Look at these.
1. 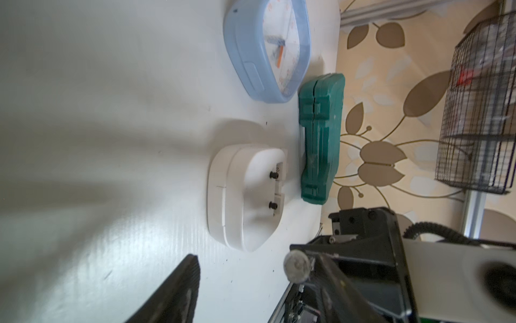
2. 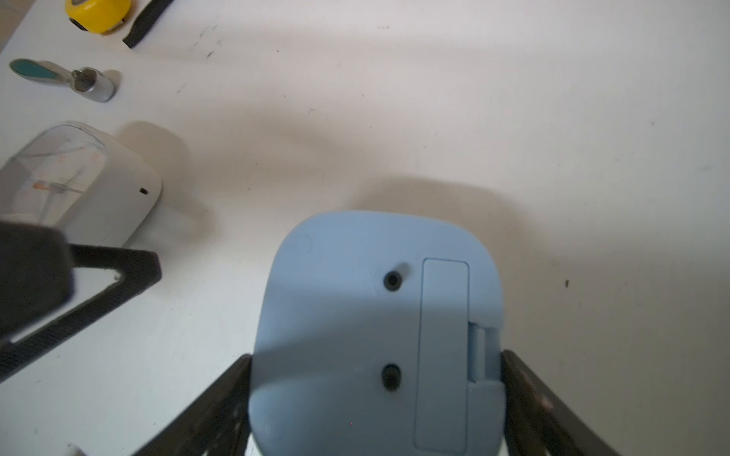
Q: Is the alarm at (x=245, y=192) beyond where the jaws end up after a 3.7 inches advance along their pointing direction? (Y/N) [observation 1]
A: N
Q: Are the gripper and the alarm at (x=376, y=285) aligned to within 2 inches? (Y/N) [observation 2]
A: Y
